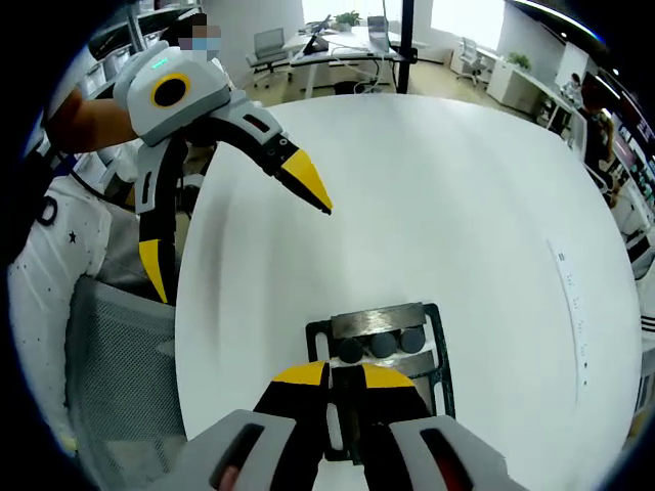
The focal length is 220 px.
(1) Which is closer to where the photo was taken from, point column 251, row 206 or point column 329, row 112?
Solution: Point column 251, row 206.
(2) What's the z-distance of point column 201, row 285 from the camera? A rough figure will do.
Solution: 24cm.
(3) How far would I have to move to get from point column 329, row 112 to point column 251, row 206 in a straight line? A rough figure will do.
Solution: 28cm.
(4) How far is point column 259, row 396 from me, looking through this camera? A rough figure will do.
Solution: 19cm.
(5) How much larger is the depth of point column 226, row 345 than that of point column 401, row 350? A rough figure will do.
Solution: 6cm.
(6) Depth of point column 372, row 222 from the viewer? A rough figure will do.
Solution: 27cm.
